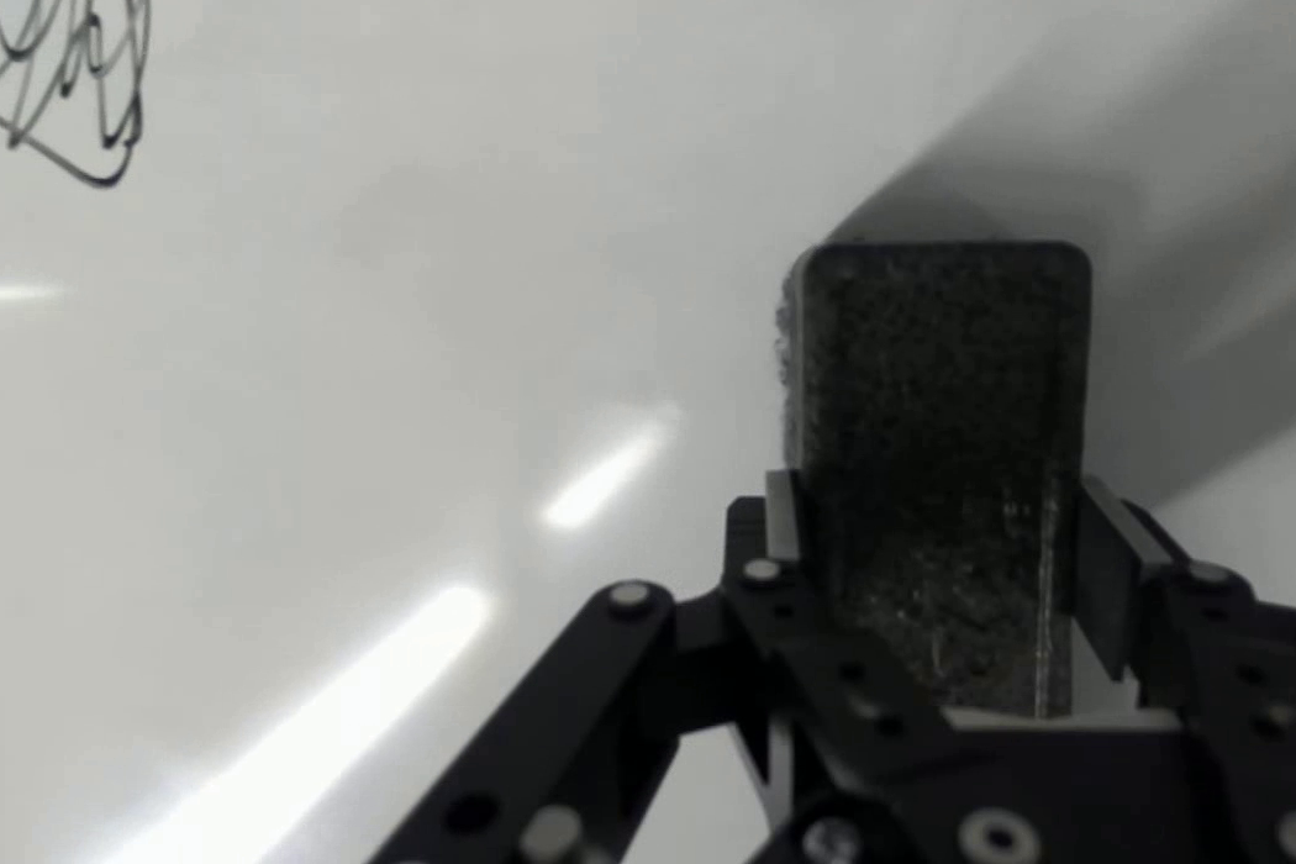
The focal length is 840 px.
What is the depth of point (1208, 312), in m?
0.170
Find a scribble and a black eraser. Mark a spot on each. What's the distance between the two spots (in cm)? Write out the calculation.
Scribble: at (70, 75), depth ≈ 18.7 cm
Black eraser: at (947, 383), depth ≈ 14.6 cm
Offset across the image ≈ 19.8 cm
Depth offset = 18.7 - 14.6 = 4.1 cm
Total distance = √(offset across the image² + depth offset²) = √(19.8² + 4.1²) = 20.2 cm
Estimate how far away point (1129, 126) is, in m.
0.164
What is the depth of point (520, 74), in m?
0.176
